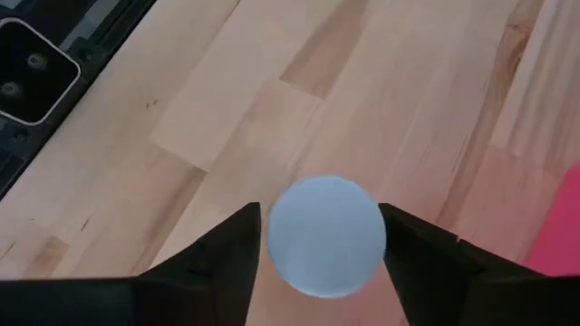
Question: please estimate depth for the round white cap
Measure in cm. Answer in a sentence.
Answer: The photo places the round white cap at a depth of 8.7 centimetres.

Question: 7 centimetres wide hole, the round white cap pass or not
(yes/no)
Answer: yes

